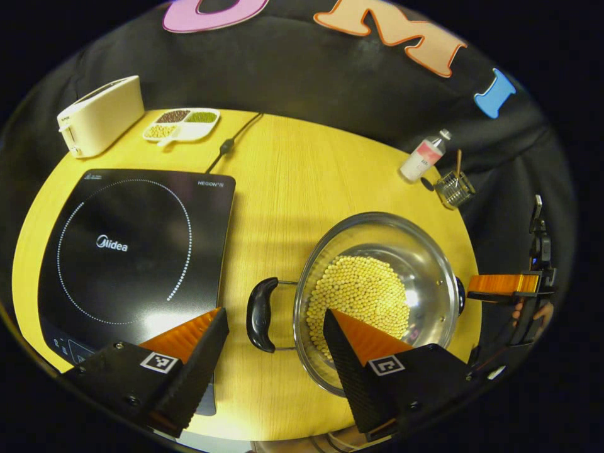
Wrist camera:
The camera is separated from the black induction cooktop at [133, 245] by 15 centimeters.
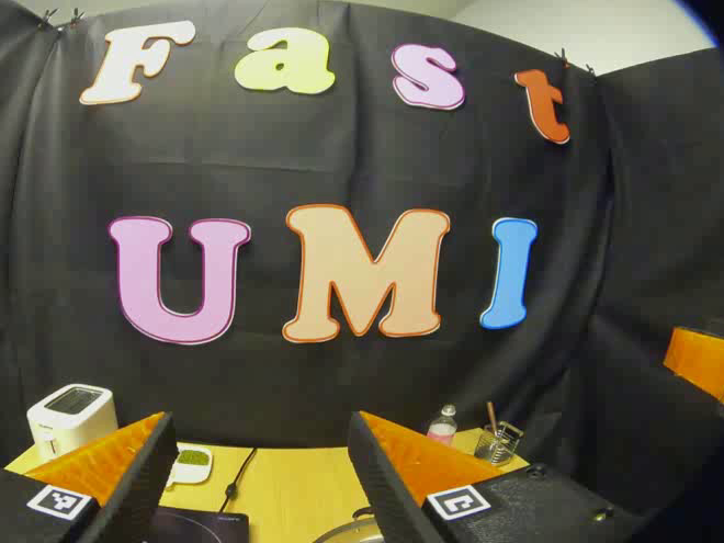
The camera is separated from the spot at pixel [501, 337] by 83 centimeters.
